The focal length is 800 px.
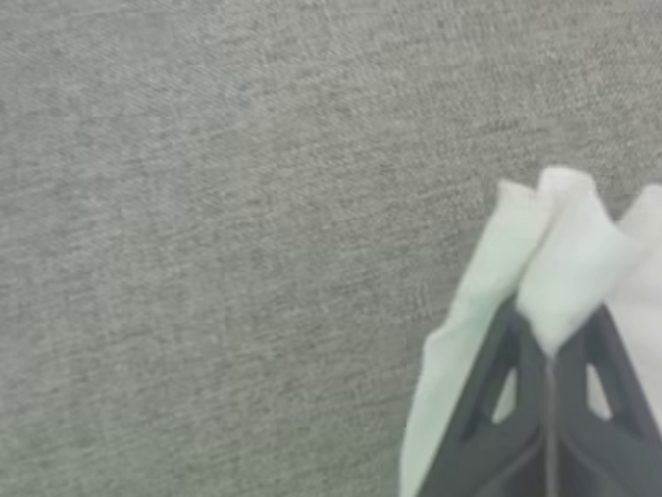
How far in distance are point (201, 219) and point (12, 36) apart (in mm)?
58

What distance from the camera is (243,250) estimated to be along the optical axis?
6.54 inches

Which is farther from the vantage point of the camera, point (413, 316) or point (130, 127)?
point (130, 127)

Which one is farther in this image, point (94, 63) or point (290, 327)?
point (94, 63)

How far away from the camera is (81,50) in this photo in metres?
0.185

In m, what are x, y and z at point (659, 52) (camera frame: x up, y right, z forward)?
(0.044, 0.070, 0.163)

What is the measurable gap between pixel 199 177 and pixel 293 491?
6.4cm

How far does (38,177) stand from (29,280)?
2.1cm

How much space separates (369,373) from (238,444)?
0.026 m

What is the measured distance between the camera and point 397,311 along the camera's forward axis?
0.157m

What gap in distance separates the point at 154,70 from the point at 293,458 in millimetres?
85

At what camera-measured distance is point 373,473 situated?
0.493 ft

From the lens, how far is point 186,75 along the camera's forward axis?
179 mm

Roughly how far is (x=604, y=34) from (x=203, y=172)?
0.290ft

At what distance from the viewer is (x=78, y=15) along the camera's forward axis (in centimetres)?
18.8

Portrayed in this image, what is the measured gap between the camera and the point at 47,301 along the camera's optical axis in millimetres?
170

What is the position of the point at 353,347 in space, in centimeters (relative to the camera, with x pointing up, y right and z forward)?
(-1.9, 0.4, 15.7)

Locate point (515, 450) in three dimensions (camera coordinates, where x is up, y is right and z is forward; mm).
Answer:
(-20, 18, 77)

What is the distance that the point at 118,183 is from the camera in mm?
174

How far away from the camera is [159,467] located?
158 millimetres
